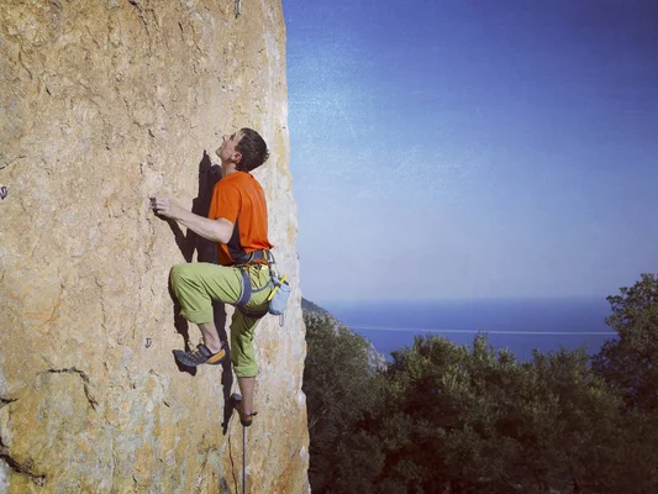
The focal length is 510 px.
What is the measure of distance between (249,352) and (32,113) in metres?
3.14

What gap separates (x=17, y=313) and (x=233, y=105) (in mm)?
3401

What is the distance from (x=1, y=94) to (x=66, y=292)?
1.32 meters

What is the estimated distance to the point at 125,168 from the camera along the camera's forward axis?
401 cm

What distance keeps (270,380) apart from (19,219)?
421 cm

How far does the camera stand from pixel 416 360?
26195mm

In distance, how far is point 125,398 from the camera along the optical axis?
3.93 metres

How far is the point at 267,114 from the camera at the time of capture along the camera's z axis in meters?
6.91

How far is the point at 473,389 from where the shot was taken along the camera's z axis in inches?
925

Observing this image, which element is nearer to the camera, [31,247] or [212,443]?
[31,247]

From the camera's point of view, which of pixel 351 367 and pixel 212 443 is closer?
pixel 212 443

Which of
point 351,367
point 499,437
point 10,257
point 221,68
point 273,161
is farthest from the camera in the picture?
point 351,367

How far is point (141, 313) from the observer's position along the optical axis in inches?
161

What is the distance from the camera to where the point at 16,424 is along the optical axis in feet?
10.6

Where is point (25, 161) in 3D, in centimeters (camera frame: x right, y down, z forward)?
(-195, -55, 328)

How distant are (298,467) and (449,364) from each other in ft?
61.4

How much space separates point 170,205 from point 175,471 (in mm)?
2384

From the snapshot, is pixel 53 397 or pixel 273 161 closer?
pixel 53 397

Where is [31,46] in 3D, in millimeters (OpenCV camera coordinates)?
(-1938, -1307, 3325)

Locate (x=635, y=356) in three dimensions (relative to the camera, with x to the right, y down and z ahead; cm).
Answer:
(1573, 561, 2570)

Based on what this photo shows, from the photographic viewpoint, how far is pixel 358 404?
83.8 ft

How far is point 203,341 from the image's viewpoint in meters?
4.94

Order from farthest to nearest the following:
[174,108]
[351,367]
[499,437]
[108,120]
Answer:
[351,367] > [499,437] > [174,108] > [108,120]
